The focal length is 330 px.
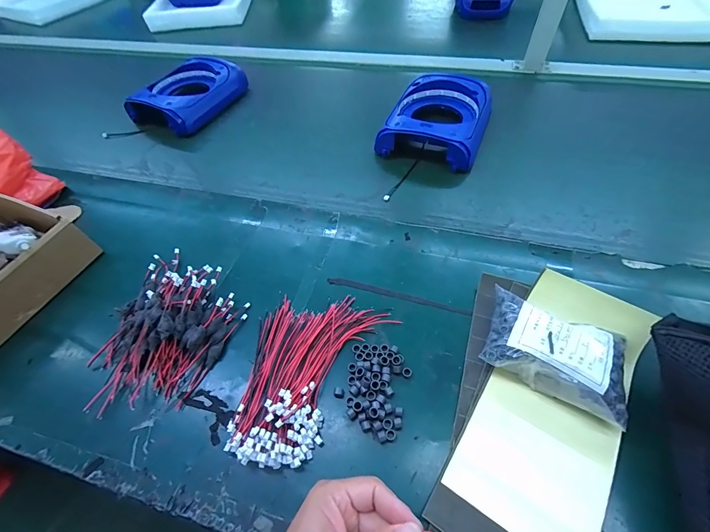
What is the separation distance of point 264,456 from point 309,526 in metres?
0.10

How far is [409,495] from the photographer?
0.30m

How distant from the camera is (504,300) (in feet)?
1.20

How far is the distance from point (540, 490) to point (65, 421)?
47.0cm

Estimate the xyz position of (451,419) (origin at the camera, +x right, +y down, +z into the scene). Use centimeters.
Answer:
(9.7, 15.4, 33.2)

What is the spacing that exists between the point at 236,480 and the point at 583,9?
116.0cm

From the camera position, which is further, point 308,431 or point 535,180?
point 535,180

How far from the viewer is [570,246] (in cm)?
45.1

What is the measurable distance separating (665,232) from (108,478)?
72.5cm

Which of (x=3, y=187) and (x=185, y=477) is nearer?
(x=185, y=477)

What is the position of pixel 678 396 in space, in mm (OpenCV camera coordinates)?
(282, 114, 290)

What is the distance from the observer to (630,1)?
80.4 cm

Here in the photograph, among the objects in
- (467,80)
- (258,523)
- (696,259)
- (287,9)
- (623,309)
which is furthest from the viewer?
(287,9)

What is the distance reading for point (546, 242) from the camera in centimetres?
45.8

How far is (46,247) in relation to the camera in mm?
416

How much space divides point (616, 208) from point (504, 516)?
1.460 feet

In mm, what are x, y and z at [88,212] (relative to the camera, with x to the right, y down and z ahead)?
(-440, -88, 549)

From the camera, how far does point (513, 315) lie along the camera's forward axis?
34.5 cm

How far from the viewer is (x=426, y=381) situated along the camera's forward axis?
0.36 metres

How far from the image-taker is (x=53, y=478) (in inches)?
36.62

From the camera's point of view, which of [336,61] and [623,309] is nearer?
[623,309]

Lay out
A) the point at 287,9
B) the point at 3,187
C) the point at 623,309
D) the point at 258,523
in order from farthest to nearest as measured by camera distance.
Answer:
the point at 287,9 → the point at 3,187 → the point at 623,309 → the point at 258,523

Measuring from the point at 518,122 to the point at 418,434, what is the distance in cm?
61.2
